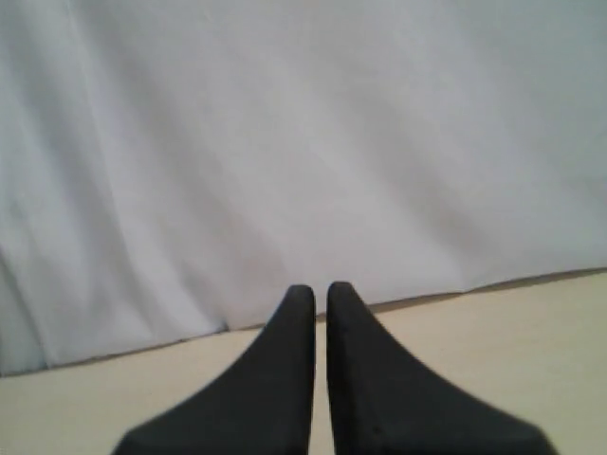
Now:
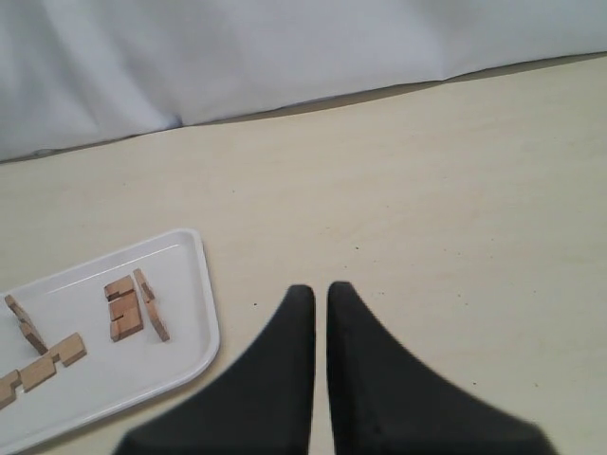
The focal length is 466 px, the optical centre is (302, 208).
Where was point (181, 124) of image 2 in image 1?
[227, 329]
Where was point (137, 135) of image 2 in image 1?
[187, 339]
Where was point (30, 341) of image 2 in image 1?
out of view
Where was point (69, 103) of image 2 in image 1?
[131, 314]
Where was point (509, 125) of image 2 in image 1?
[530, 341]
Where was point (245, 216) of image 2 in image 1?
hidden
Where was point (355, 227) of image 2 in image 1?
hidden
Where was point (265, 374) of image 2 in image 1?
on the gripper
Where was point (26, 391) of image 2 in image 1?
out of view
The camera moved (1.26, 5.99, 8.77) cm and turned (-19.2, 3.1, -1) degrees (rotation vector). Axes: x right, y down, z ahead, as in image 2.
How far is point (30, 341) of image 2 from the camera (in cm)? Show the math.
In image 1: out of view, so can't triangulate
Depth by eye ~ 38.9 cm
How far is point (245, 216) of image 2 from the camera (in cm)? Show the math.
In image 1: hidden, so can't triangulate
Depth by eye ~ 49.9 cm
